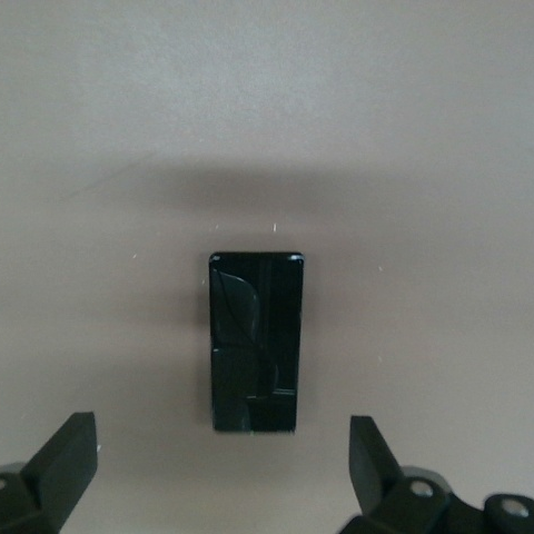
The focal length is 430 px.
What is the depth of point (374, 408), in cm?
38.2
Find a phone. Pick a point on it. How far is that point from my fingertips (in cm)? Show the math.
Where the fingertips would meet: pixel (227, 425), depth ≈ 16.4 cm
Phone: pixel (256, 286), depth ≈ 33.0 cm
Forward = object depth − fingertip depth = 33.0 − 16.4 = 16.6 cm
Right of the fingertips ≈ 1.2 cm
Down from the fingertips ≈ -4.6 cm
Total distance = √(forward² + right² + down²) = √(16.6² + 1.2² + (-4.6)²) = 17.3 cm
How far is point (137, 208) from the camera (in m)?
0.318
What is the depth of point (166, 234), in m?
0.325
